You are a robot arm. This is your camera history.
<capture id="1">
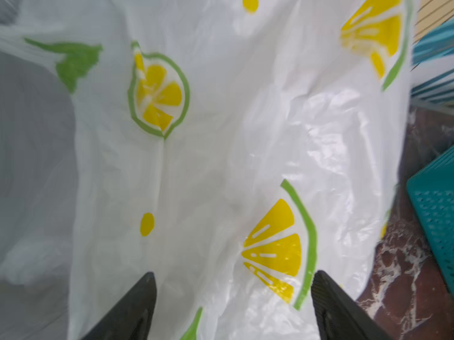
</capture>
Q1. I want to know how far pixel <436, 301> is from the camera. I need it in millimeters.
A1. 306

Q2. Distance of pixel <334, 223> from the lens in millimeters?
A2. 134

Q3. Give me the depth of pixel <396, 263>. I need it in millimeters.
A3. 290

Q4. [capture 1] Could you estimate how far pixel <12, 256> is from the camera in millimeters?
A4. 154

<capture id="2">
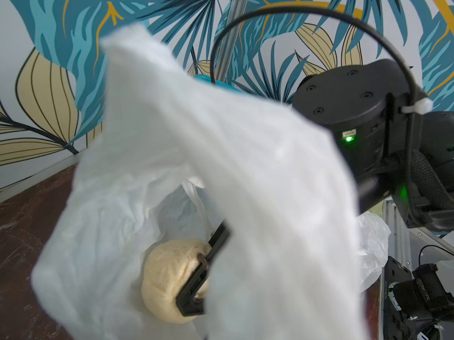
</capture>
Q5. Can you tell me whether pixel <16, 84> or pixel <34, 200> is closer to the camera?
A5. pixel <16, 84>

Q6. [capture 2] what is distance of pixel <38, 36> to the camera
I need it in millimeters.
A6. 305

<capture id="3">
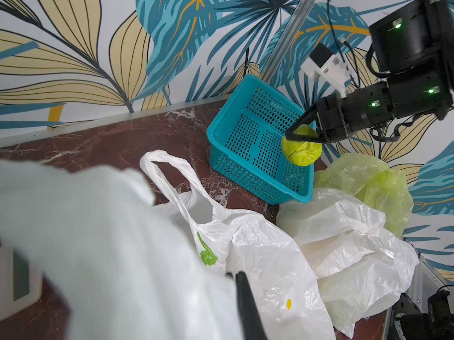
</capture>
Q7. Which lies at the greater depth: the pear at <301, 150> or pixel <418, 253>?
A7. pixel <418, 253>

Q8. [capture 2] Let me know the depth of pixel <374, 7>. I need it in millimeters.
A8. 461

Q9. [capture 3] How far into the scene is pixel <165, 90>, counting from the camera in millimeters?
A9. 542

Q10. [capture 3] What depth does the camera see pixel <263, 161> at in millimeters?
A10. 592

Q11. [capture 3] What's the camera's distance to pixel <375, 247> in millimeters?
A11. 347

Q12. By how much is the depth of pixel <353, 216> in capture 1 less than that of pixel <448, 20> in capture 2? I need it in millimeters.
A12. 268

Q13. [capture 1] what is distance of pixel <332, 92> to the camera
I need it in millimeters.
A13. 114

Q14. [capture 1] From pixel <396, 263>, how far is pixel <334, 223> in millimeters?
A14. 255

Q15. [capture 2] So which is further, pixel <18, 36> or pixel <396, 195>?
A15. pixel <18, 36>

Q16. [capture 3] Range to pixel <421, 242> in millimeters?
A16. 648

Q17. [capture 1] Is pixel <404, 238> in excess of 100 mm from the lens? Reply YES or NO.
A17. YES

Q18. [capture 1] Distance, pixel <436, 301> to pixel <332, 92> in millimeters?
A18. 405

